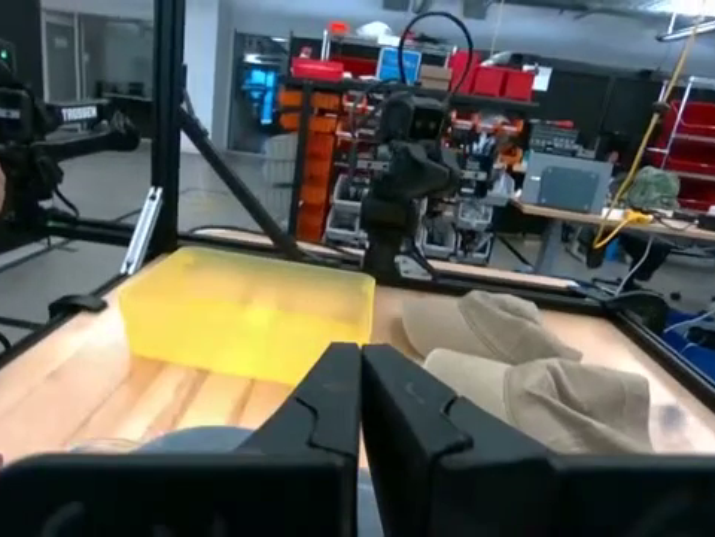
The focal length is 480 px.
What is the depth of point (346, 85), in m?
2.231
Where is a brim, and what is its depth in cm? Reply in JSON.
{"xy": [432, 318], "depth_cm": 57.3}
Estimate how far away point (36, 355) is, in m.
0.467
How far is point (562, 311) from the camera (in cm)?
73.0
